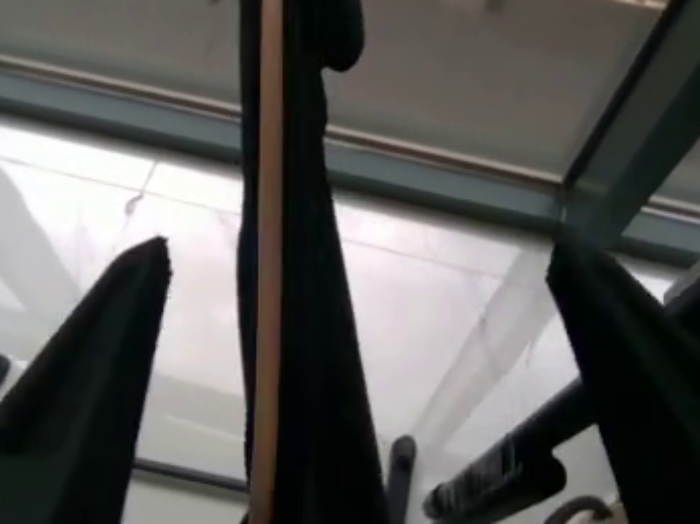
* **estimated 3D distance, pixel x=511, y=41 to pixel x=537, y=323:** 48.8 centimeters
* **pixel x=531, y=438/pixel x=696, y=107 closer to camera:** Pixel x=531, y=438
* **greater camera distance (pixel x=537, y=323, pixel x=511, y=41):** Pixel x=537, y=323
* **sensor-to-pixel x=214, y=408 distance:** 108.2 centimeters
